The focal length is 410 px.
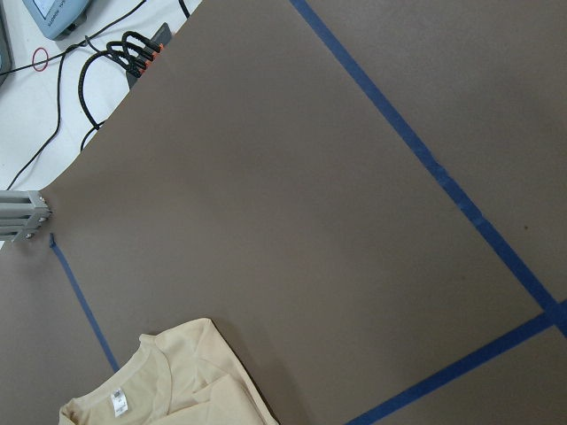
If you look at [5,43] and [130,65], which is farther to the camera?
[5,43]

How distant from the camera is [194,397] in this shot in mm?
405

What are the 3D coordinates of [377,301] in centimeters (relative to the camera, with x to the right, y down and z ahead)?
(7.5, 7.3, 33.1)

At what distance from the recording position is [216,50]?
1.314 feet

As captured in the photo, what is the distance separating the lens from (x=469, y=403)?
30.1 centimetres

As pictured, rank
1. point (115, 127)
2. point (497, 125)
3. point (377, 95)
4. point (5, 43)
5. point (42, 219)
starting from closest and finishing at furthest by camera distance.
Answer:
point (497, 125) < point (377, 95) < point (115, 127) < point (42, 219) < point (5, 43)

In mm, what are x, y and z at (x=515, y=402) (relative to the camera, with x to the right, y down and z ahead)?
(162, 135, 287)

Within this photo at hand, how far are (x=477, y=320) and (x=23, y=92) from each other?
0.77 meters

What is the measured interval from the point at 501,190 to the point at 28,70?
0.75 meters

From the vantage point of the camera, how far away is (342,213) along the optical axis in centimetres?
34.5

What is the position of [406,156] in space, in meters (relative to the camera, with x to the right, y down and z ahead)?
(0.095, -0.043, 0.321)

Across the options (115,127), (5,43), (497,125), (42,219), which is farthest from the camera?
(5,43)

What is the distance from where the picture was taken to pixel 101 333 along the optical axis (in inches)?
18.70

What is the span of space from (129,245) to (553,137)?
40.5 cm

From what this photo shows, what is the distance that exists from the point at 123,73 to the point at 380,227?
17.10 inches

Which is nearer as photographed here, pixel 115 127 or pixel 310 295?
pixel 310 295

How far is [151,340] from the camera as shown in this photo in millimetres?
433

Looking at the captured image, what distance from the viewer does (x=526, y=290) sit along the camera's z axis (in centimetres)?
28.4

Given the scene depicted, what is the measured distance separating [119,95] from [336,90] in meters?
0.36

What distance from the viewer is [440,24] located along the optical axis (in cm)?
30.9

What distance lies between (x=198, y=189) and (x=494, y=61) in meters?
0.28

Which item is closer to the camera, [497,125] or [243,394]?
[497,125]

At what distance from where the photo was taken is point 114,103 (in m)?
0.57
